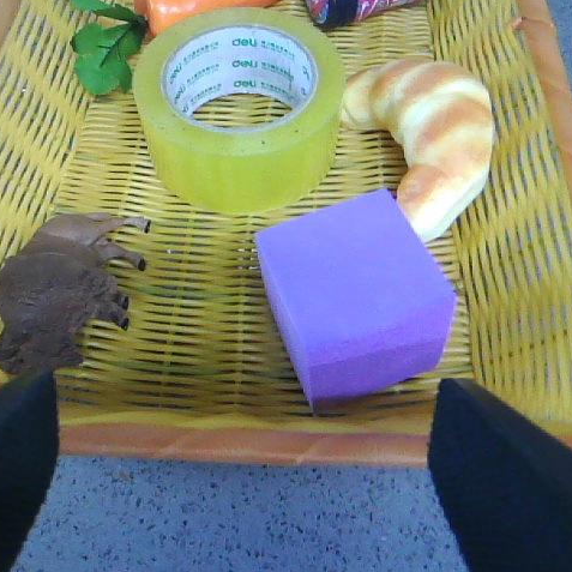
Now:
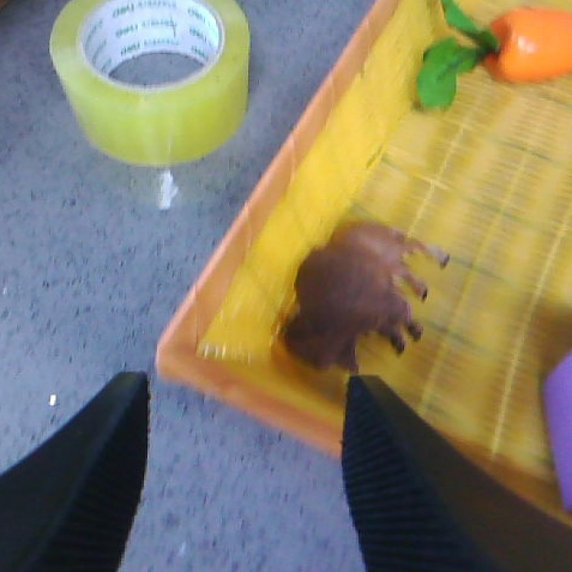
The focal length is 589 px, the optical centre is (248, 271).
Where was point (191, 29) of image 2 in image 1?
out of view
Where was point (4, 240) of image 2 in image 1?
out of view
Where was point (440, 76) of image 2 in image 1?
[103, 61]
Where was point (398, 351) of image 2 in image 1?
[124, 326]
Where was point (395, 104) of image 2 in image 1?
[67, 101]
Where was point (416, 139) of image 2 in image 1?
[107, 127]
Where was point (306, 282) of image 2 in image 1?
[0, 295]
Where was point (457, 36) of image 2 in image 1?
[104, 21]
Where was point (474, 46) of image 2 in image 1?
[121, 24]
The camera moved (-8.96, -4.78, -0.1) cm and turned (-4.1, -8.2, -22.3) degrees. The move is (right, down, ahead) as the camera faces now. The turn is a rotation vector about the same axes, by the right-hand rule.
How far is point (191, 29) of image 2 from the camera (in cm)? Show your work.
Same point in image 1: out of view, so can't triangulate
Estimated depth ≈ 36.9 cm
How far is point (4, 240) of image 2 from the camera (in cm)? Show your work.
Same point in image 1: out of view, so can't triangulate
Estimated depth ≈ 32.3 cm
